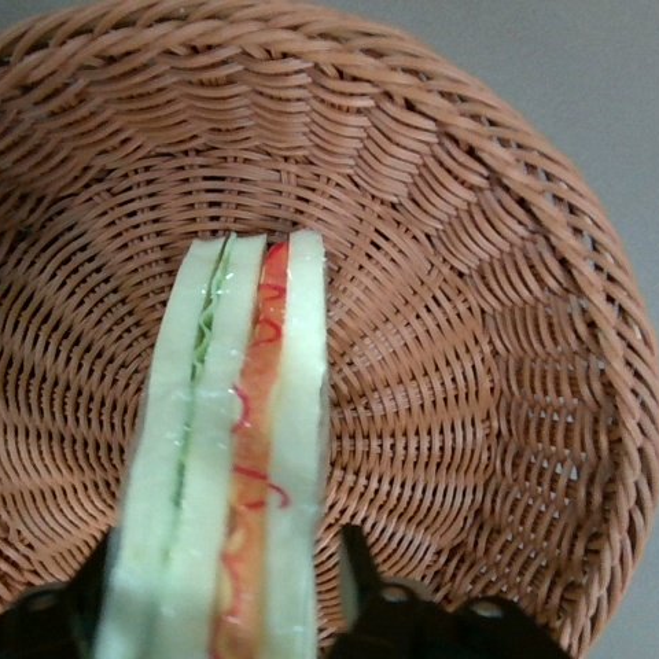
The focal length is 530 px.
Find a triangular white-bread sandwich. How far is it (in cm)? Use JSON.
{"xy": [210, 580], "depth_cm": 12.2}
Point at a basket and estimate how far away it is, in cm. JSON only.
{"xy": [45, 175], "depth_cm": 18.1}
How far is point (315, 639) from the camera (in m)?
0.128
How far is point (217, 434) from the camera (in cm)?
13.7
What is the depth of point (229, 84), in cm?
16.0
